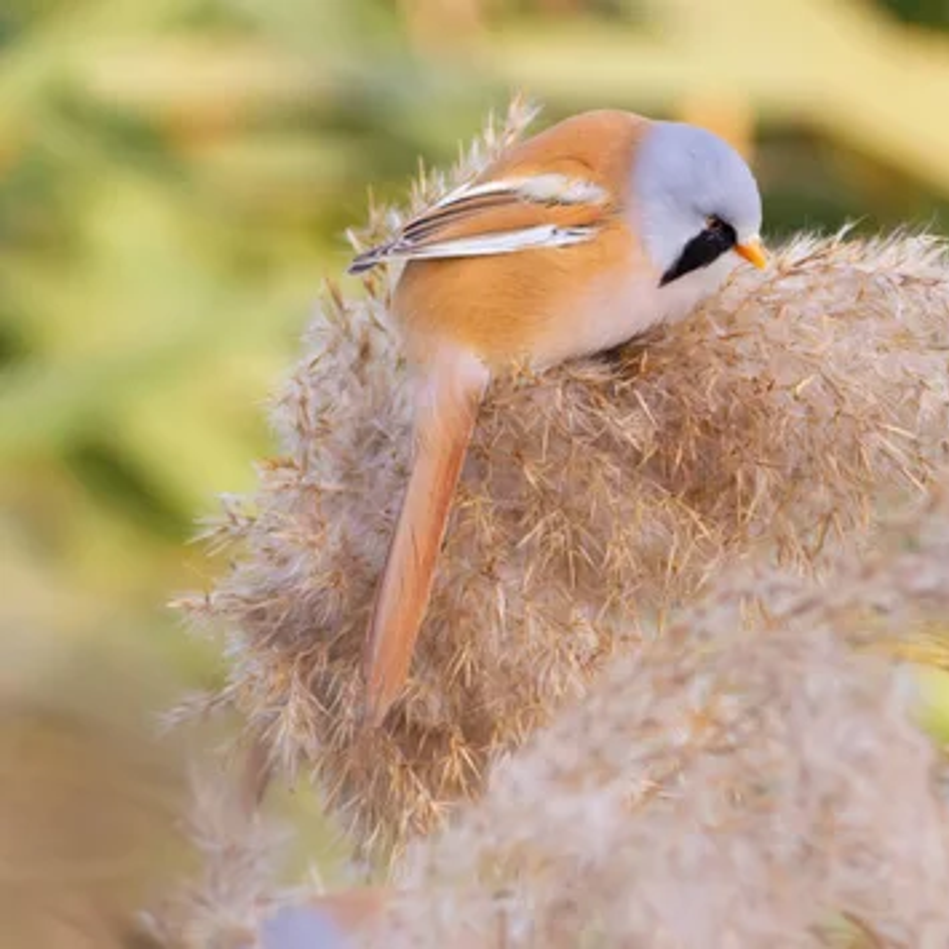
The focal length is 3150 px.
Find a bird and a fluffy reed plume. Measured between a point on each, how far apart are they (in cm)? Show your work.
Bird: pixel (541, 303), depth: about 63.6 cm
Fluffy reed plume: pixel (616, 490), depth: about 56.9 cm
Offset across the image: about 4.2 cm
Depth offset = 63.6 - 56.9 = 6.7 cm
Total distance = sqrt(offset across the image^2 + depth offset^2) = sqrt(4.2^2 + 6.7^2) = 7.9 cm
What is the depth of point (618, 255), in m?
0.638
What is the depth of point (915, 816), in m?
0.483
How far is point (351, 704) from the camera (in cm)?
54.6
